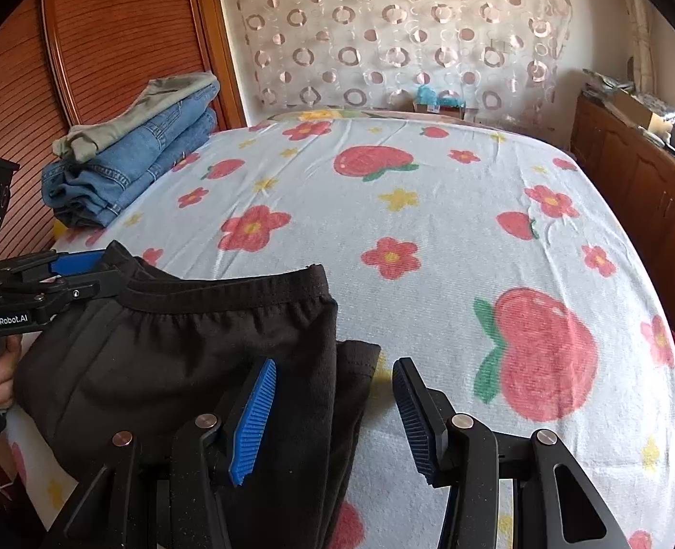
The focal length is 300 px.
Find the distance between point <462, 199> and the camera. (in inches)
9.3

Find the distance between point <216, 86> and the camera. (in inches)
15.8

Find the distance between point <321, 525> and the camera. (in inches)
3.5

